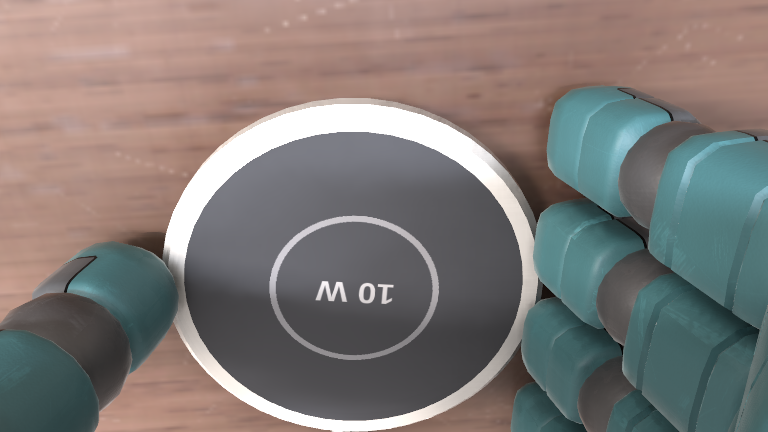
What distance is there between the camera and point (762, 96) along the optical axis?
0.165m

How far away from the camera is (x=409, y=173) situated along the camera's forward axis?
0.160 metres

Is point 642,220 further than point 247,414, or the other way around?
point 247,414

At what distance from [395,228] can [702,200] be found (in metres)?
0.076

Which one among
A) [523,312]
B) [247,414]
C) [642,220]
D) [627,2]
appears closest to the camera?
[642,220]

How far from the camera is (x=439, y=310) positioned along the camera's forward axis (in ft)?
0.583

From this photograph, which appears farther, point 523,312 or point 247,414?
point 247,414

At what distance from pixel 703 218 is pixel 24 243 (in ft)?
0.533

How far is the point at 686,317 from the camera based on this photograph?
0.392ft

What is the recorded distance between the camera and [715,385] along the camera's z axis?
11.2cm

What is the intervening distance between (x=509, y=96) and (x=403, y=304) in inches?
2.36

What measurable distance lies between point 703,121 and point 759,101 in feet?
0.046

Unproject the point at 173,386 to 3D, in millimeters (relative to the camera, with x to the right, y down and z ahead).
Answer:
(-63, 51, 199)

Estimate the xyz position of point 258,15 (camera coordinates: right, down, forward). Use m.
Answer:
(-0.029, -0.046, 0.153)

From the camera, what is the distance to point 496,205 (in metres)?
0.165

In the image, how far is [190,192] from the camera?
16.2 cm

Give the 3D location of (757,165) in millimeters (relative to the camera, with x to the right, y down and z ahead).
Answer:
(58, -8, 104)

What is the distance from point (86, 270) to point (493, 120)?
0.102 meters

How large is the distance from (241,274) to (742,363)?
114 millimetres

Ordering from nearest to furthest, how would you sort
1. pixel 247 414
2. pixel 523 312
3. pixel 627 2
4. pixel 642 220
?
pixel 642 220 < pixel 627 2 < pixel 523 312 < pixel 247 414

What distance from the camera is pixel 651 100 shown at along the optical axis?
140mm

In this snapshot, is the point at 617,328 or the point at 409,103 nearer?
the point at 617,328

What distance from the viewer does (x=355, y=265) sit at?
17.1 cm
